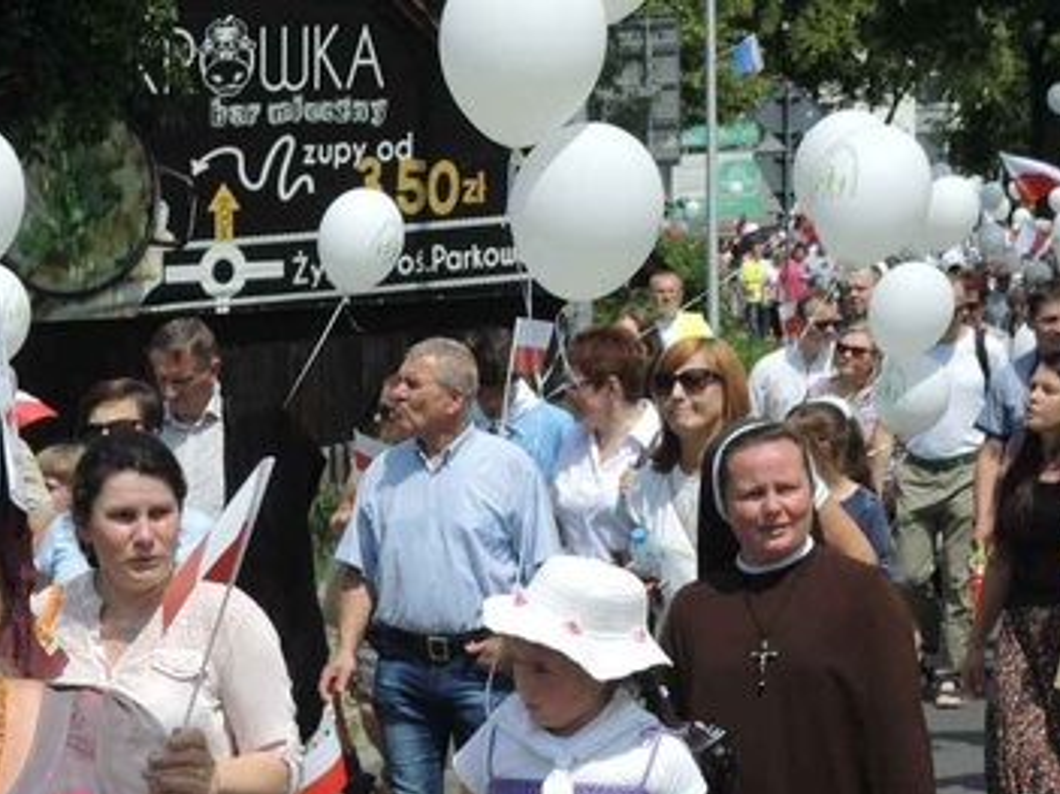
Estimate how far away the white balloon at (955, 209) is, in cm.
1678.1
